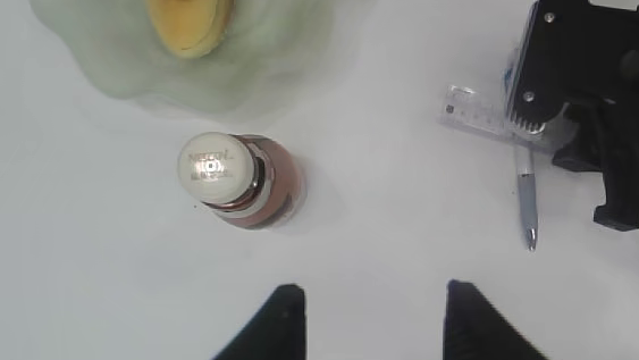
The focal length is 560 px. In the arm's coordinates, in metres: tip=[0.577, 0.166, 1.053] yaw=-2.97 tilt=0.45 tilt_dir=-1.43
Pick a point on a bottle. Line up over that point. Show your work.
Bottle: pixel (245, 183)
Going straight down, the gripper lands at: (361, 250)
Gap right in the picture ≈ -0.055 m
Gap up in the picture ≈ 0.039 m
Picture right, in the arm's axes = (cos(yaw), sin(yaw)) = (cos(-2.97), sin(-2.97)) = (-0.985, -0.171)
Picture up, in the arm's axes = (-sin(yaw), cos(yaw)) = (0.171, -0.985)
Move = gap right × picture right + gap up × picture up = -0.055 × (-0.985, -0.171) + 0.039 × (0.171, -0.985) = (0.061, -0.029) m
New position = tip + move = (0.577, 0.166) + (0.061, -0.029) = (0.638, 0.137) m
Distance to move = √(0.061² + (-0.029)²) = 0.068 m
Lined up to begin with (within 0.02 m)? 0.068 ≥ 0.02, so no
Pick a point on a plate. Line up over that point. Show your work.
Plate: pixel (102, 59)
Going straight down, the gripper lands at: (361, 250)
Gap right in the picture ≈ -0.174 m
Gap up in the picture ≈ 0.128 m
Picture right, in the arm's axes = (cos(yaw), sin(yaw)) = (cos(-2.97), sin(-2.97)) = (-0.985, -0.171)
Picture up, in the arm's axes = (-sin(yaw), cos(yaw)) = (0.171, -0.985)
Move = gap right × picture right + gap up × picture up = -0.174 × (-0.985, -0.171) + 0.128 × (0.171, -0.985) = (0.193, -0.096) m
New position = tip + move = (0.577, 0.166) + (0.193, -0.096) = (0.770, 0.070) m
Distance to move = √(0.193² + (-0.096)²) = 0.216 m
Lined up to begin with (within 0.02 m)? 0.216 ≥ 0.02, so no
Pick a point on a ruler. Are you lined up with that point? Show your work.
Ruler: pixel (477, 114)
Going straight down, the gripper lands at: (361, 250)
Gap right in the picture ≈ 0.086 m
Gap up in the picture ≈ 0.103 m
Picture right, in the arm's axes = (cos(yaw), sin(yaw)) = (cos(-2.97), sin(-2.97)) = (-0.985, -0.171)
Picture up, in the arm's axes = (-sin(yaw), cos(yaw)) = (0.171, -0.985)
Move = gap right × picture right + gap up × picture up = 0.086 × (-0.985, -0.171) + 0.103 × (0.171, -0.985) = (-0.067, -0.116) m
New position = tip + move = (0.577, 0.166) + (-0.067, -0.116) = (0.510, 0.050) m
Distance to move = √((-0.067)² + (-0.116)²) = 0.134 m
Lined up (within 0.02 m)? 0.134 ≥ 0.02, so no
